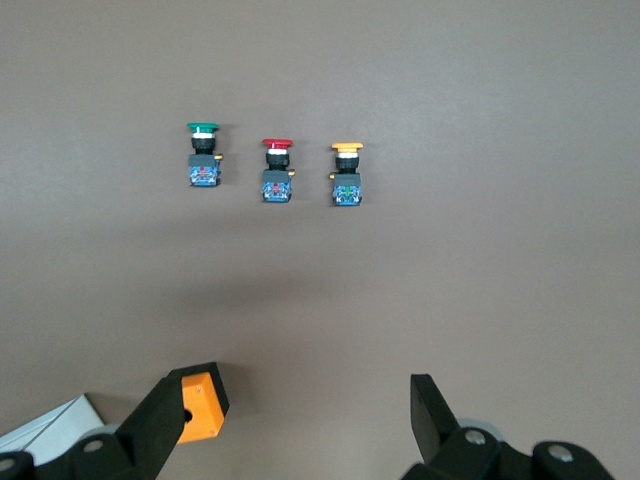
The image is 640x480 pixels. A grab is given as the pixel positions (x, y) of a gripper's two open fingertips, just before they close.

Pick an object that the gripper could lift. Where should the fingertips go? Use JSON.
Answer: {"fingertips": [[321, 174], [367, 174]]}

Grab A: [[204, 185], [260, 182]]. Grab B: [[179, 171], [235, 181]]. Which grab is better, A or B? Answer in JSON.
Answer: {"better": "B", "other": "finger_hits_object"}

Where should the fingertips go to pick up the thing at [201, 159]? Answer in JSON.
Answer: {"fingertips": [[182, 161], [234, 172]]}

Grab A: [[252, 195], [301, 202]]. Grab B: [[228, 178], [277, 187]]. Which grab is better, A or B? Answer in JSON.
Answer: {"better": "A", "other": "finger_hits_object"}

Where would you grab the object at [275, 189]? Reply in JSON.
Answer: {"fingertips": [[257, 169], [302, 171]]}

